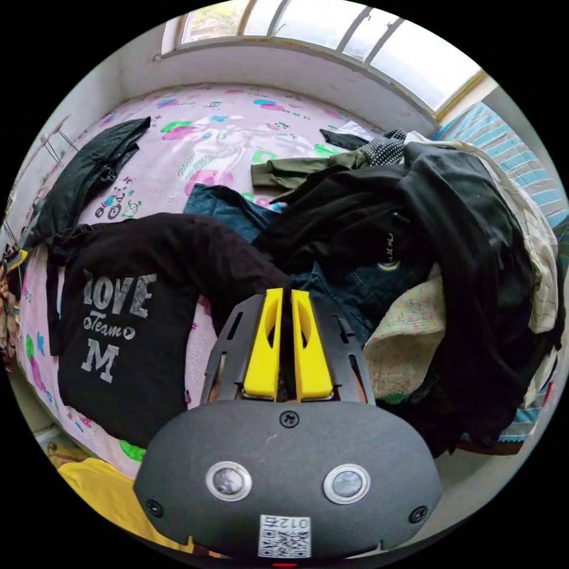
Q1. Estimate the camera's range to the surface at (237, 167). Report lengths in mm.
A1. In this image, the depth of the surface at (237, 167) is roughly 436 millimetres.

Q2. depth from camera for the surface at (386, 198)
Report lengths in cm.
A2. From where the picture was taken, the surface at (386, 198) is about 19.2 centimetres away.

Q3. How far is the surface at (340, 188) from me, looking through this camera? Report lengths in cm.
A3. Seen from the camera, the surface at (340, 188) lies at a depth of 25.7 centimetres.

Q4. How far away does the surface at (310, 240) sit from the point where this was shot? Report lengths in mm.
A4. In this image, the depth of the surface at (310, 240) is roughly 287 millimetres.

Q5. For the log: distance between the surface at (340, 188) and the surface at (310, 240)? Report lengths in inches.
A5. As the crow flies, the surface at (340, 188) to the surface at (310, 240) is 4.4 inches.

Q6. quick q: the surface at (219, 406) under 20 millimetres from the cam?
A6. No

